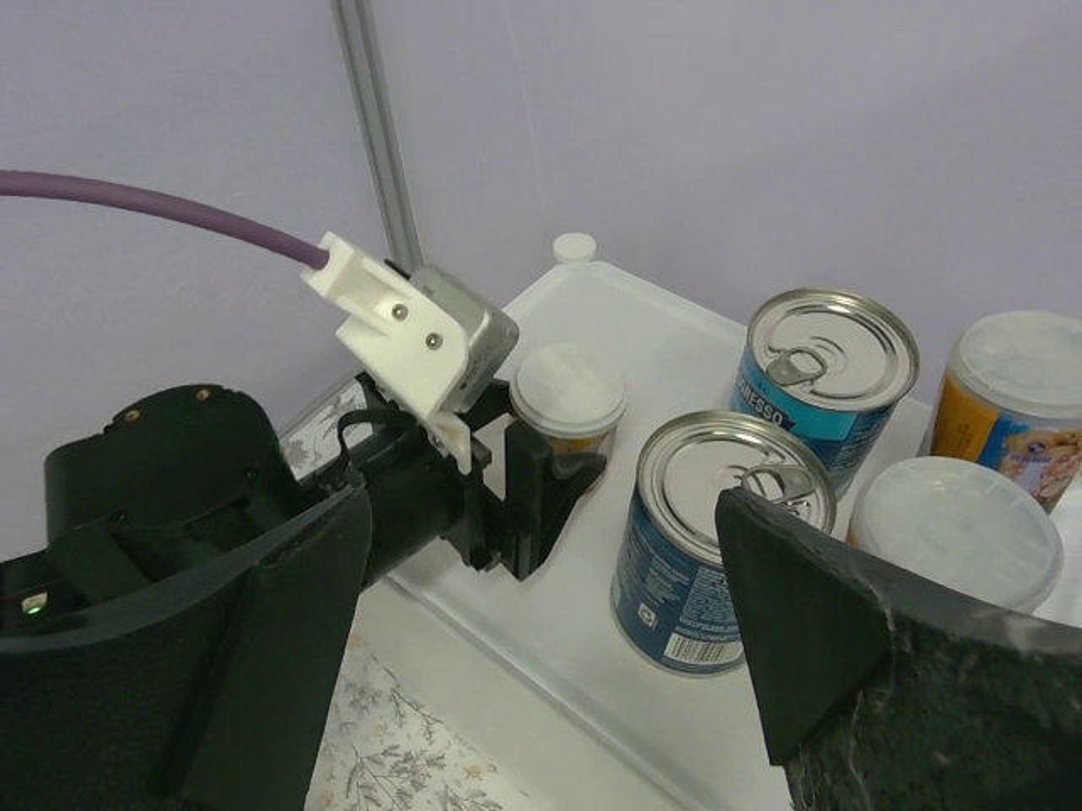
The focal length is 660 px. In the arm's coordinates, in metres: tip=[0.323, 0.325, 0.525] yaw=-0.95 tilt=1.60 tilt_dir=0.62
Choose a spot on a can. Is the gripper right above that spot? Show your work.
Can: at (673, 612)
Spot straight below the gripper: (561, 756)
Error right in the image ~ 0.052 m
Error up in the image ~ 0.045 m
Image right, in the arm's axes = (cos(yaw), sin(yaw)) = (cos(-0.95), sin(-0.95)) = (0.582, -0.813)
Image up, in the arm's axes = (-sin(yaw), cos(yaw)) = (0.813, 0.582)
Move = error right * image right + error up * image up = 0.052 * (0.582, -0.813) + 0.045 * (0.813, 0.582) = (0.067, -0.016) m
Target = tip + move = (0.323, 0.325) + (0.067, -0.016) = (0.390, 0.309) m
Distance to move = sqrt(0.067**2 + (-0.016)**2) = 0.069 m
Lined up (within 0.02 m)? 0.069 >= 0.02, so no
